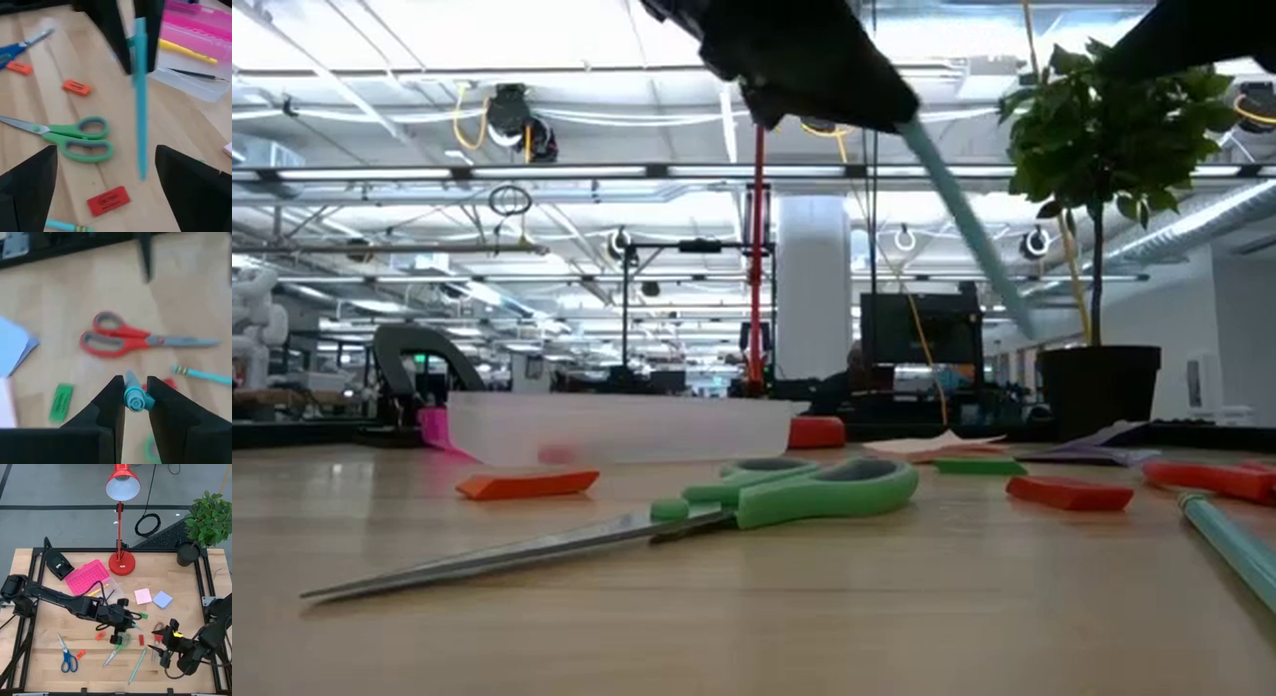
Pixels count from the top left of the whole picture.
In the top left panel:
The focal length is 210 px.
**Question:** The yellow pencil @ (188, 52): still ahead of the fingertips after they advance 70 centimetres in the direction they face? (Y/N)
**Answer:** N.

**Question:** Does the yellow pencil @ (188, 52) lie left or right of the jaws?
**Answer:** Right.

